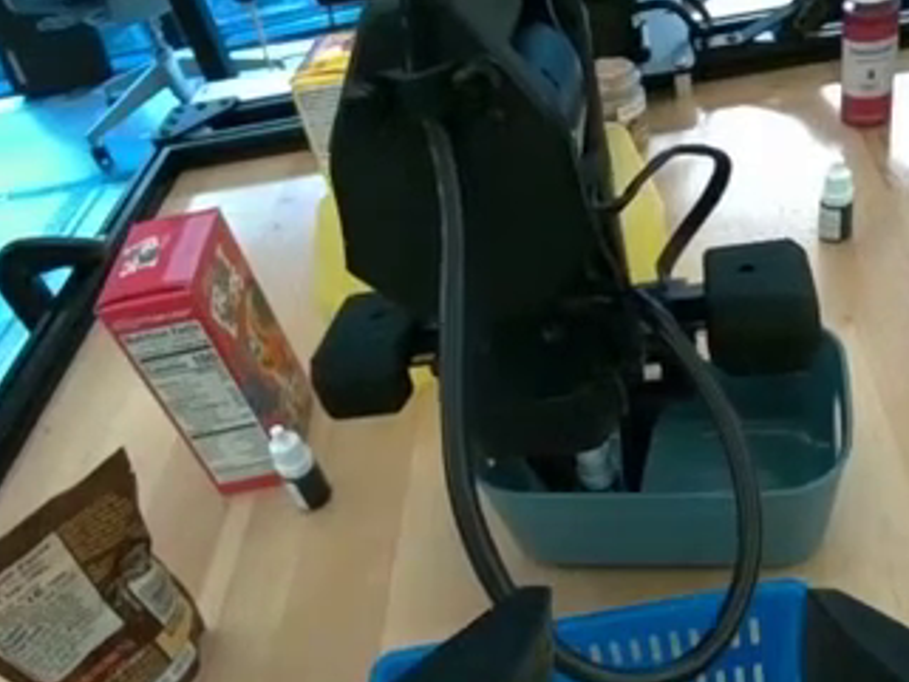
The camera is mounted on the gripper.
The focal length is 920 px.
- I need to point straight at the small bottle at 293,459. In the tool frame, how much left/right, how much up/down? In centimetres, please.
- 15.1 cm left, 8.8 cm down
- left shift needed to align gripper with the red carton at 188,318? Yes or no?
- yes
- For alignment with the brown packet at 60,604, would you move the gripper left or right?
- left
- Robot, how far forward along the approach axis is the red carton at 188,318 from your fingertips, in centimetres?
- 29.6 cm
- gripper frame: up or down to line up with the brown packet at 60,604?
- down
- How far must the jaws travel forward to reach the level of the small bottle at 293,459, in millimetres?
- 310 mm
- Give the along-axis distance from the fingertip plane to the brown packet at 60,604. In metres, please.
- 0.203 m
